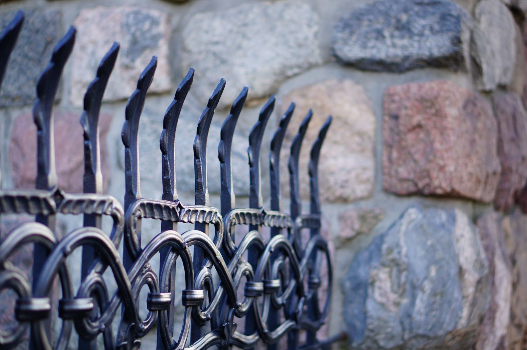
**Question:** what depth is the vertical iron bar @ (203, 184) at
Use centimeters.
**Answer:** 111.9 centimeters.

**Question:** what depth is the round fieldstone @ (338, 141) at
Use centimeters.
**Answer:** 168.0 centimeters.

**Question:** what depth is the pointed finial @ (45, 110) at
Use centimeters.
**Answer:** 91.7 centimeters.

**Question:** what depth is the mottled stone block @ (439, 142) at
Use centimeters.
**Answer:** 159.3 centimeters.

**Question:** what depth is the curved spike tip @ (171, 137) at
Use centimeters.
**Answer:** 106.9 centimeters.

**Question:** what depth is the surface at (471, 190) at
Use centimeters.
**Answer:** 164.4 centimeters.

